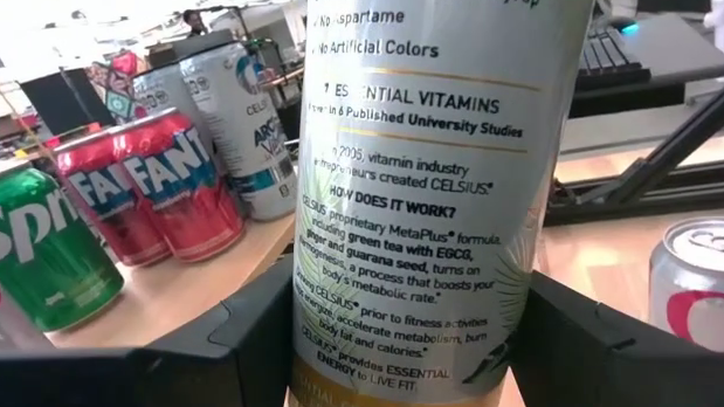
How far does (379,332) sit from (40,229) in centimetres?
29.4

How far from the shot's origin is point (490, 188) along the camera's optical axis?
0.06 m

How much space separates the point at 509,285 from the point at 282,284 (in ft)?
0.15

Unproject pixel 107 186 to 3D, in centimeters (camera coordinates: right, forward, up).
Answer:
(-21.3, 31.4, 1.4)

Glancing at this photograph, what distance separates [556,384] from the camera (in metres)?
0.07

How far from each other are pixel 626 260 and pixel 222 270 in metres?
0.38

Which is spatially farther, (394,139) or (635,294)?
(635,294)

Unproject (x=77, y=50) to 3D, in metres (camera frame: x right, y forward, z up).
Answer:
(-3.490, 4.614, 1.874)

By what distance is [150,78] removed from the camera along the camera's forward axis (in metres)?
0.32

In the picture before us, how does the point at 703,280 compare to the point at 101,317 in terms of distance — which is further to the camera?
the point at 101,317

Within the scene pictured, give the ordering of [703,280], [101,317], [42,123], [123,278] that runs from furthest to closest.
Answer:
[42,123] → [123,278] → [101,317] → [703,280]

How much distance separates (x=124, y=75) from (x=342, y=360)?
6.15 metres

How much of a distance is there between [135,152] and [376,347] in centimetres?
27.9

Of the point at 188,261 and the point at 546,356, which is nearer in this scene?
the point at 546,356

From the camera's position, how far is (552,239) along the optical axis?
440 mm

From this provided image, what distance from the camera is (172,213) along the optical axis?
299 mm

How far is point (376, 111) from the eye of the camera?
6.3 cm

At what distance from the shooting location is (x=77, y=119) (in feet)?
15.24

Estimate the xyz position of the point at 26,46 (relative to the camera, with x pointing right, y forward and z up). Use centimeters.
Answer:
(-379.1, 425.2, 177.6)

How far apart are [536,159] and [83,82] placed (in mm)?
5967

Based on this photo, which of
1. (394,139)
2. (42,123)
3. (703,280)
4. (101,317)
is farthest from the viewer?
(42,123)

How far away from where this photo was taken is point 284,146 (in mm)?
352

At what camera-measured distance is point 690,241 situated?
0.699 ft
